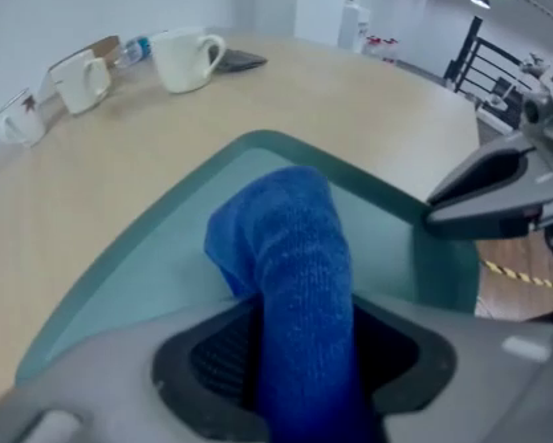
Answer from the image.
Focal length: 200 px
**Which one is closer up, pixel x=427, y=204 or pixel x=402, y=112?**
pixel x=427, y=204

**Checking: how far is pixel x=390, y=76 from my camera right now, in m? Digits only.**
0.306

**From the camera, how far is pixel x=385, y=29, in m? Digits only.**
1.795

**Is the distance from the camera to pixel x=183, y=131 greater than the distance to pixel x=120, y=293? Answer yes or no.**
yes

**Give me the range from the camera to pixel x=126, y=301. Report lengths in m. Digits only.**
0.116

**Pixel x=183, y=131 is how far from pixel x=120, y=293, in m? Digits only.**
0.177

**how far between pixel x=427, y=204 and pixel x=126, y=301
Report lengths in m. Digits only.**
0.234

